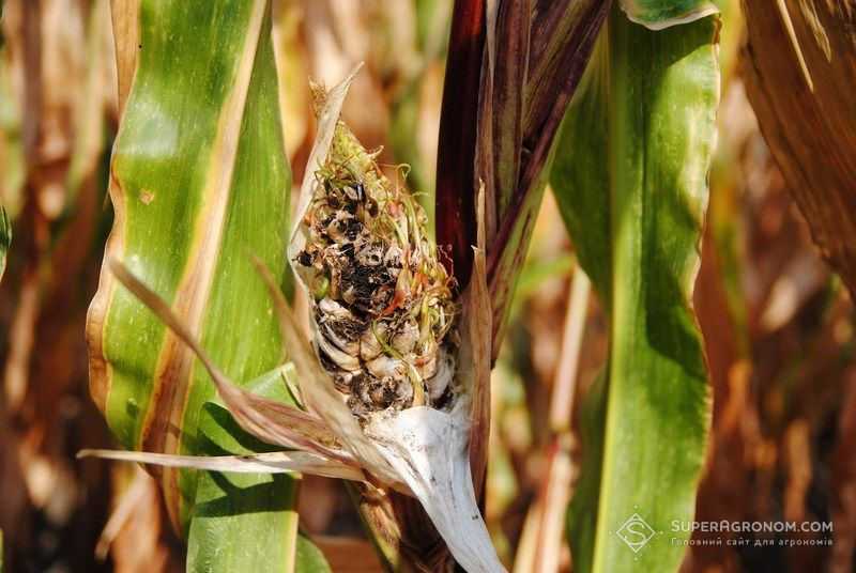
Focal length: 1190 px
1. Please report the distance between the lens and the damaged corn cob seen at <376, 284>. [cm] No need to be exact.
51
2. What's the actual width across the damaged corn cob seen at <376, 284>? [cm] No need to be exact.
6
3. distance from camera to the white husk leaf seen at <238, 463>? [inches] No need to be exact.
21
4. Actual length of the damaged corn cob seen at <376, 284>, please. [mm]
129
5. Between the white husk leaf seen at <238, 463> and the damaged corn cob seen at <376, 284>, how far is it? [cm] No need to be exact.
10
